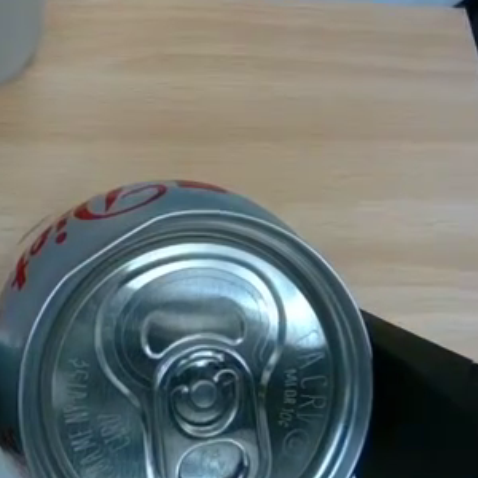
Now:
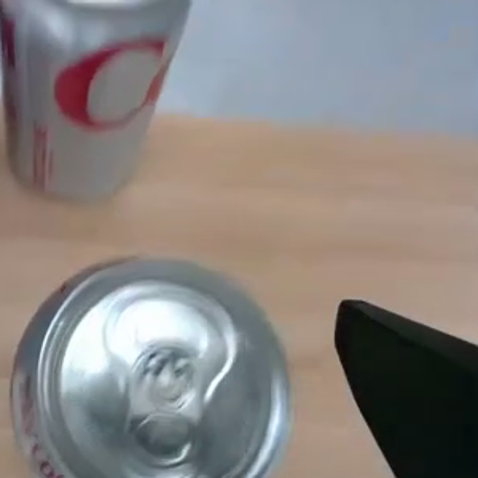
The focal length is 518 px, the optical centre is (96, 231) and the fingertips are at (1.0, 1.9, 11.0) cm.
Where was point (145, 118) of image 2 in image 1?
out of view
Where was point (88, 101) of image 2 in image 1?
out of view
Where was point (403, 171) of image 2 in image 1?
[336, 42]
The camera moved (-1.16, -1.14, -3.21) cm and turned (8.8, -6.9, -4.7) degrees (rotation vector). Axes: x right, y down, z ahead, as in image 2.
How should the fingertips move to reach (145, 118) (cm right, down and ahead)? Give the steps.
In image 1: out of view, so can't triangulate
Estimated depth: about 20.3 cm
Right of the camera = (x - centre x) * depth / focal length = (145 - 96) * 20.3 / 518 = 1.9 cm
Down from the camera = (y - centre y) * depth / focal length = (118 - 231) * 20.3 / 518 = -4.4 cm
Offset = (right, down, depth) - fingertips = (1.9, -4.4, 20.3) - (1.0, 1.9, 11.0) = (0.9, -6.3, 9.3) cm
Between the fingers? no
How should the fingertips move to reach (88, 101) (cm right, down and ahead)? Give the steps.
In image 1: out of view, so can't triangulate
Estimated depth: about 17.3 cm
Right of the camera = (x - centre x) * depth / focal length = (88 - 96) * 17.3 / 518 = -0.3 cm
Down from the camera = (y - centre y) * depth / focal length = (101 - 231) * 17.3 / 518 = -4.3 cm
Offset = (right, down, depth) - fingertips = (-0.3, -4.3, 17.3) - (1.0, 1.9, 11.0) = (-1.3, -6.2, 6.3) cm
Between the fingers? no
